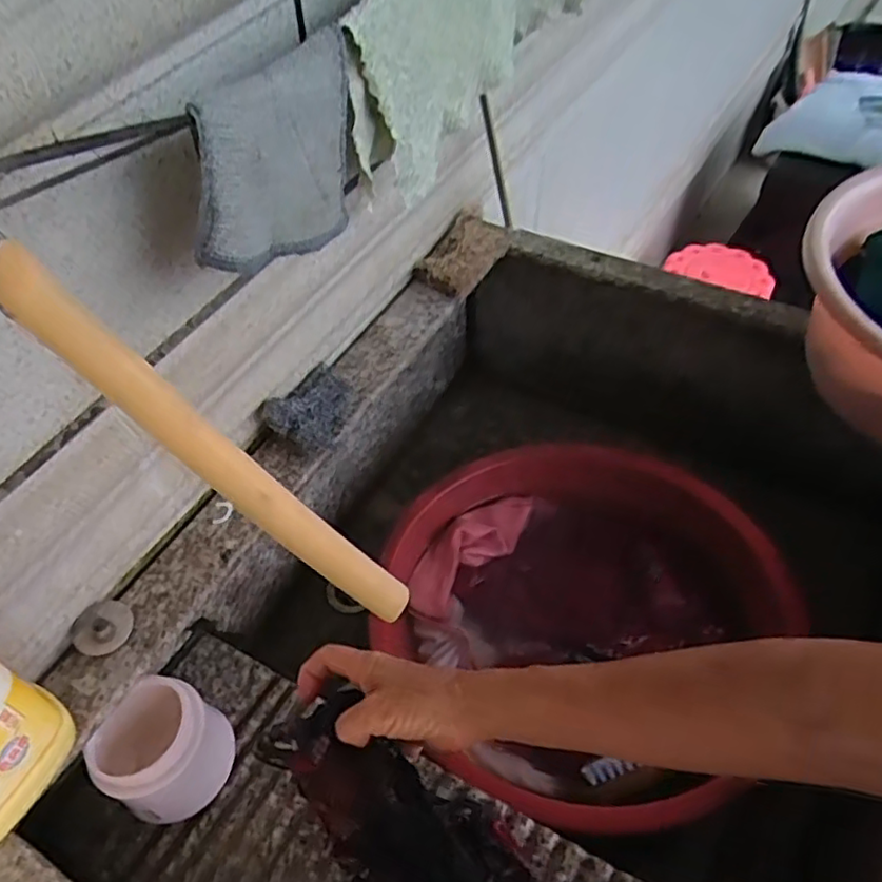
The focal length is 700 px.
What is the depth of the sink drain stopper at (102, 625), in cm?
54.3
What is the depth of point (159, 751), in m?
0.512
